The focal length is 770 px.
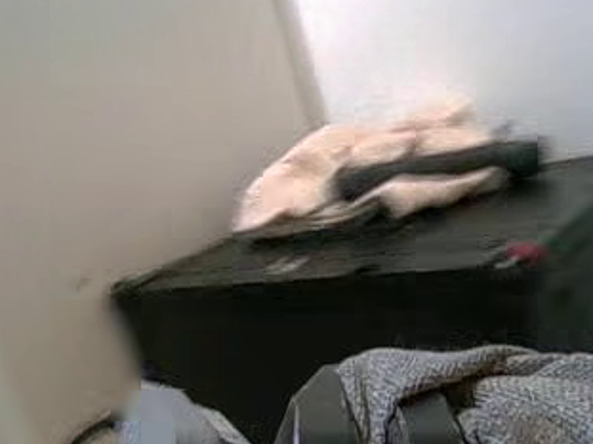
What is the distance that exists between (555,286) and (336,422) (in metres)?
0.41

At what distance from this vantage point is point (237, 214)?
89.4 cm

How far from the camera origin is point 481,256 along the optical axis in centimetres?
46.8

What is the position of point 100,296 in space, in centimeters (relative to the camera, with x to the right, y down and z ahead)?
(-19.5, 7.5, 76.5)

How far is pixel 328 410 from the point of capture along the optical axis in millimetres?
86

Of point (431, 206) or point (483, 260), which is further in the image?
point (431, 206)

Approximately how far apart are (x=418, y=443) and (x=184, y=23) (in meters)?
0.83

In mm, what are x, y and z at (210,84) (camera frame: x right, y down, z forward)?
(-97, -154, 893)

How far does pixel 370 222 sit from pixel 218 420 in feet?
1.64

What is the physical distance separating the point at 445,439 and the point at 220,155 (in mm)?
840

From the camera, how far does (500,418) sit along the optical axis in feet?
0.28

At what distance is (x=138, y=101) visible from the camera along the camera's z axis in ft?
2.69

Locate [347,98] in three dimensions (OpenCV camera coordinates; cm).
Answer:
(6.1, -14.6, 93.9)

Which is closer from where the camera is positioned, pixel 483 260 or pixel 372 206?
pixel 483 260

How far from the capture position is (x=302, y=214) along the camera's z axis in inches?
30.51

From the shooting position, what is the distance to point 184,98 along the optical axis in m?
0.86

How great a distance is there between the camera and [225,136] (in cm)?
91.7

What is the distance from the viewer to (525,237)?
49.0 centimetres

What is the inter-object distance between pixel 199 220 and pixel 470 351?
773 millimetres

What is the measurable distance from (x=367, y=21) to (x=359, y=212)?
0.30m
